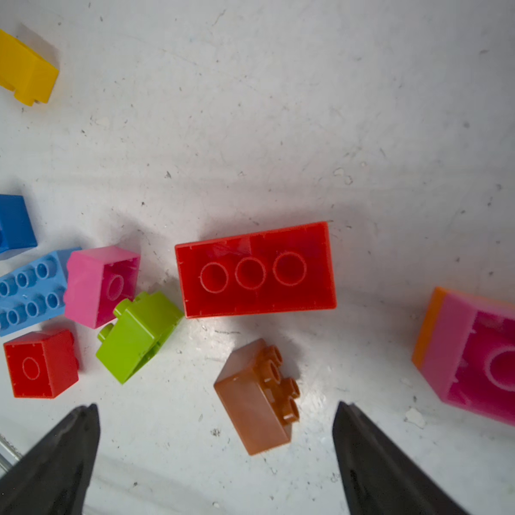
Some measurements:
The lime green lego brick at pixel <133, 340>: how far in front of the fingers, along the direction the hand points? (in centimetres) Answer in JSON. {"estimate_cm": 3.7}
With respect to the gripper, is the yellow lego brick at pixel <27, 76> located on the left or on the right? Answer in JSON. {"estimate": "left"}
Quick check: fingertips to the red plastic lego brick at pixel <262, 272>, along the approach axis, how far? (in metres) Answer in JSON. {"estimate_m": 0.042}
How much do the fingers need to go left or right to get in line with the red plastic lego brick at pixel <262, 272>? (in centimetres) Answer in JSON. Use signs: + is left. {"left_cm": -1.8}
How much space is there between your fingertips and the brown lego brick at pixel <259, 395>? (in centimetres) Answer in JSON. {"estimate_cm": 2.6}
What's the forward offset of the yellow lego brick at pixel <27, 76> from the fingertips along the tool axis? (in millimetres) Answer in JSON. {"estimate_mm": 112}
